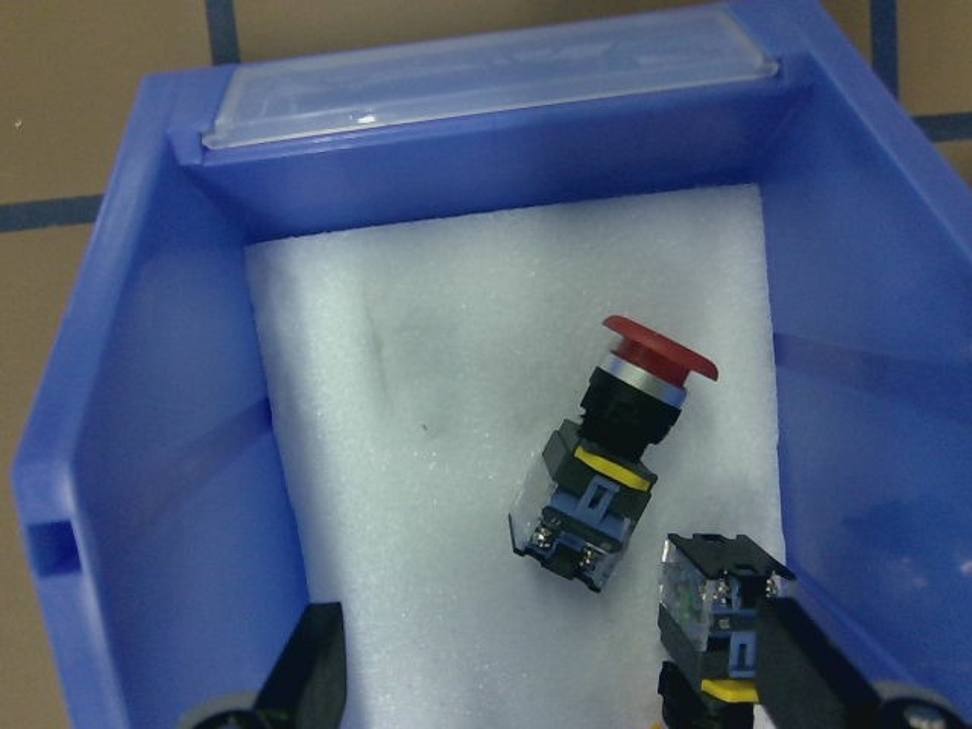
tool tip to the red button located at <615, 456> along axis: 5.1 centimetres
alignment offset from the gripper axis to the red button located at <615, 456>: right: 2.4 centimetres / up: 2.6 centimetres
